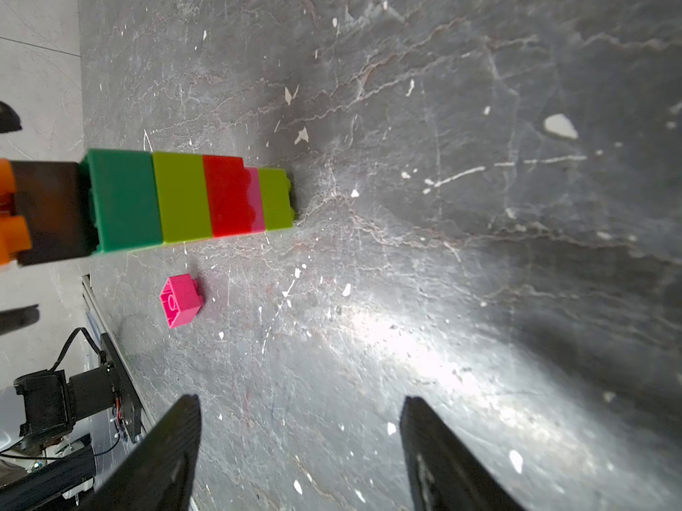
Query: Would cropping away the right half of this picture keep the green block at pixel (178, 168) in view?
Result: yes
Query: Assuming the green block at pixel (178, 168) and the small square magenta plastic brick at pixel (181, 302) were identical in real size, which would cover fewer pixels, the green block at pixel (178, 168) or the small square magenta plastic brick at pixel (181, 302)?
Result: the small square magenta plastic brick
